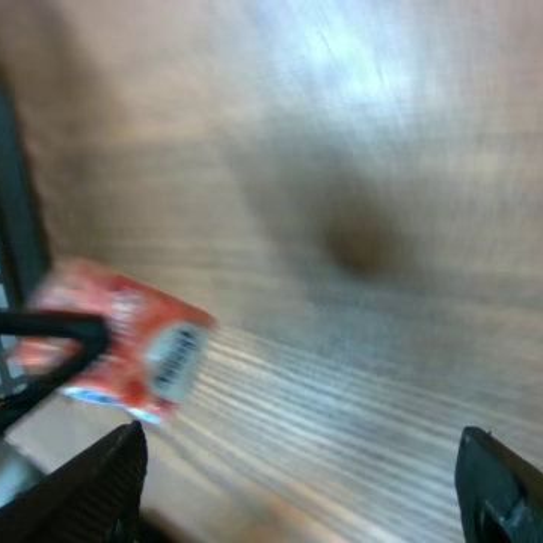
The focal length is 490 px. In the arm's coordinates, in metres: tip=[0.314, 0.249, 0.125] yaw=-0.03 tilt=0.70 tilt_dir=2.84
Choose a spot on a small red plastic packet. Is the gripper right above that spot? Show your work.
Small red plastic packet: at (139, 379)
Spot straight below the gripper: (514, 291)
Gap right in the picture ≈ -0.123 m
Gap up in the picture ≈ -0.043 m
Picture right, in the arm's axes = (cos(yaw), sin(yaw)) = (cos(-0.03), sin(-0.03)) = (1.000, -0.030)
Picture up, in the arm's axes = (-sin(yaw), cos(yaw)) = (0.030, 1.000)
Move = gap right * picture right + gap up * picture up = -0.123 * (1.000, -0.030) + (-0.043) * (0.030, 1.000) = (-0.124, -0.039) m
Target = tip + move = (0.314, 0.249) + (-0.124, -0.039) = (0.190, 0.210) m
Distance to move = sqrt((-0.124)^2 + (-0.039)^2) = 0.130 m
Lined up (within 0.02 m)? 0.130 >= 0.02, so no
